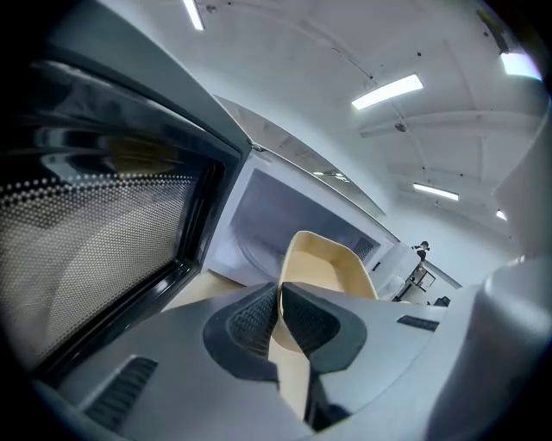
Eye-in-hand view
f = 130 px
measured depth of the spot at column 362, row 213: 0.197 m
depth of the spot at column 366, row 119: 2.164 m
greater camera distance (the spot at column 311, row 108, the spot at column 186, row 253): The spot at column 311, row 108
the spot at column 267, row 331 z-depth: 0.085 m
